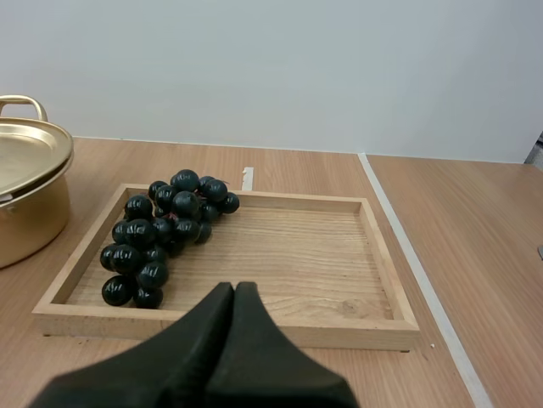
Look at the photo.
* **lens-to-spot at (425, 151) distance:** 494 mm
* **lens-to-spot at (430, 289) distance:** 286 mm
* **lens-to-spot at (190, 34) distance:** 395 mm
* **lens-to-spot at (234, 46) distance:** 404 mm
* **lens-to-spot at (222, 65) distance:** 418 mm
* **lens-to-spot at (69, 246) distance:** 299 mm
